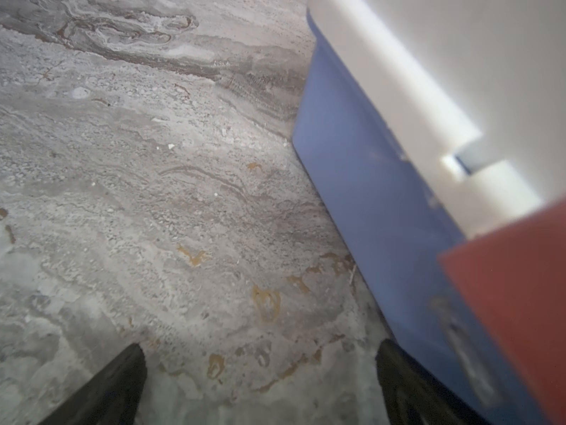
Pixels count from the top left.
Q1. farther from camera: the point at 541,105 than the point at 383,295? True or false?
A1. False

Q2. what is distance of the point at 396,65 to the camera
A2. 0.073 metres

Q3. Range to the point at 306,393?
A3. 0.103 metres

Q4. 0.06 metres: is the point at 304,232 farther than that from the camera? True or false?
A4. True

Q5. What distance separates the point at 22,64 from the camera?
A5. 0.145 metres

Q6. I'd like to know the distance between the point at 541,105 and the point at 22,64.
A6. 0.254 metres

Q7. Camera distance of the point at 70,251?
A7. 0.105 metres

